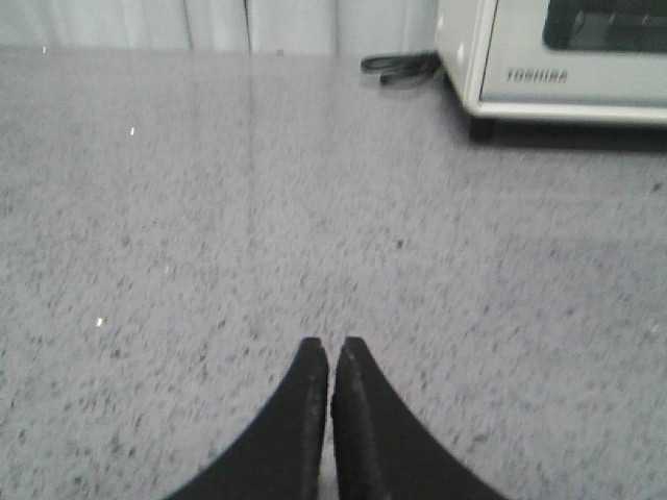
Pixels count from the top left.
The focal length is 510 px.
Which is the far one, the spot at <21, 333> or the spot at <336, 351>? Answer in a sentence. My answer is the spot at <21, 333>.
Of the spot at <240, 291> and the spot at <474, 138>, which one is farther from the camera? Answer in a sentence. I'd go with the spot at <474, 138>.
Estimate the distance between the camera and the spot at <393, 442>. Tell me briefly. Estimated at 0.073m.
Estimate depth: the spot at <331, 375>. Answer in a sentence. I'd say 0.165m.
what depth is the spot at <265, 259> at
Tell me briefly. 0.254m or so.
